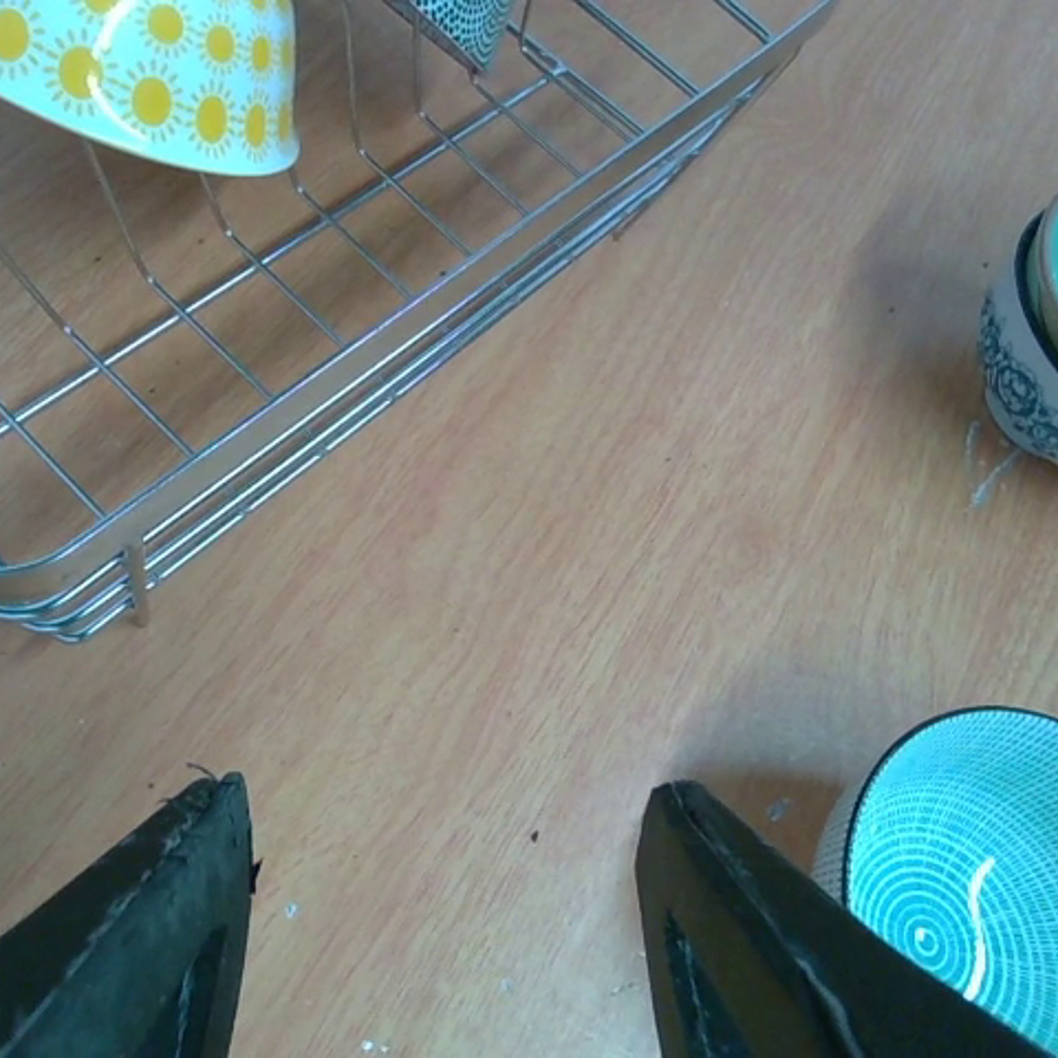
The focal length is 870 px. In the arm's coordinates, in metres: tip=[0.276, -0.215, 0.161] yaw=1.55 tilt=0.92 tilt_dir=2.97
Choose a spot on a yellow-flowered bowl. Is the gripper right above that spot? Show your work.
Yellow-flowered bowl: at (179, 82)
Spot straight below the gripper: (340, 893)
Error right in the picture ≈ -0.059 m
Error up in the picture ≈ 0.175 m
Picture right, in the arm's axes = (cos(yaw), sin(yaw)) = (cos(1.55), sin(1.55)) = (0.021, 1.000)
Picture up, in the arm's axes = (-sin(yaw), cos(yaw)) = (-1.000, 0.021)
Move = error right × picture right + error up × picture up = -0.059 × (0.021, 1.000) + 0.175 × (-1.000, 0.021) = (-0.176, -0.055) m
Goal = tip + move = (0.276, -0.215) + (-0.176, -0.055) = (0.100, -0.270) m
Length of the move = √((-0.176)² + (-0.055)²) = 0.184 m
Lined up (within 0.02 m)? 0.184 ≥ 0.02, so no
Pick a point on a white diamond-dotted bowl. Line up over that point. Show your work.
White diamond-dotted bowl: at (992, 847)
Spot straight below the gripper: (340, 893)
Error right in the picture ≈ 0.187 m
Error up in the picture ≈ 0.015 m
Picture right, in the arm's axes = (cos(yaw), sin(yaw)) = (cos(1.55), sin(1.55)) = (0.021, 1.000)
Picture up, in the arm's axes = (-sin(yaw), cos(yaw)) = (-1.000, 0.021)
Move = error right × picture right + error up × picture up = 0.187 × (0.021, 1.000) + 0.015 × (-1.000, 0.021) = (-0.011, 0.187) m
Goal = tip + move = (0.276, -0.215) + (-0.011, 0.187) = (0.265, -0.028) m
Length of the move = √((-0.011)² + 0.187²) = 0.187 m
Lined up before moving (within 0.02 m)? 0.187 ≥ 0.02, so no
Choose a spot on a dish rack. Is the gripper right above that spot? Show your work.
Dish rack: at (616, 120)
Spot straight below the gripper: (340, 893)
Error right in the picture ≈ 0.099 m
Error up in the picture ≈ 0.311 m
Picture right, in the arm's axes = (cos(yaw), sin(yaw)) = (cos(1.55), sin(1.55)) = (0.021, 1.000)
Picture up, in the arm's axes = (-sin(yaw), cos(yaw)) = (-1.000, 0.021)
Move = error right × picture right + error up × picture up = 0.099 × (0.021, 1.000) + 0.311 × (-1.000, 0.021) = (-0.309, 0.106) m
Goal = tip + move = (0.276, -0.215) + (-0.309, 0.106) = (-0.033, -0.109) m
Length of the move = √((-0.309)² + 0.106²) = 0.327 m
Lined up (within 0.02 m)? 0.327 ≥ 0.02, so no
